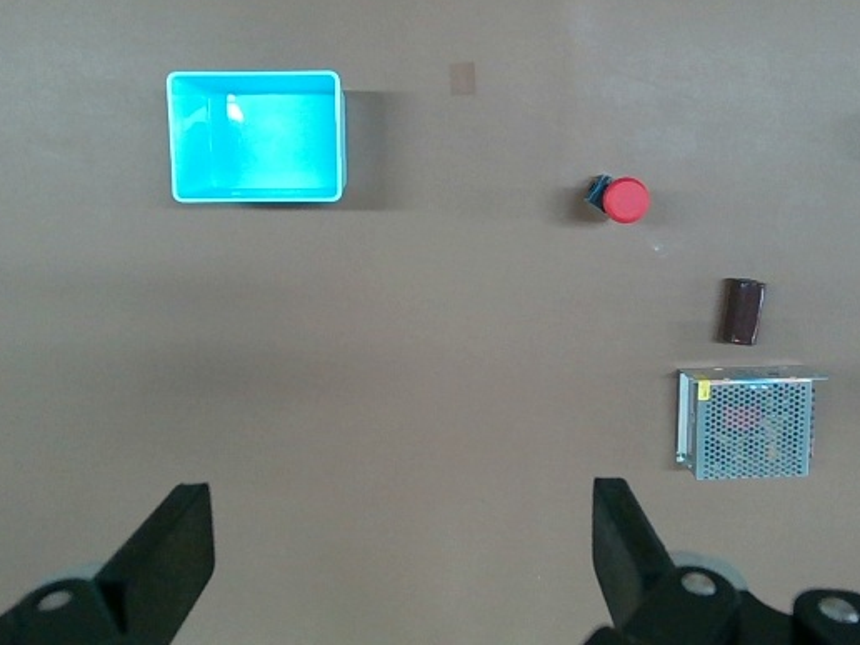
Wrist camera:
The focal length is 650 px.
Checking: how far is the red button from my camera right now in inches? Roughly is fine. Answer in JSON.

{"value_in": 21}

Does the width of the red button exceed 3in? Answer in JSON.

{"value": false}

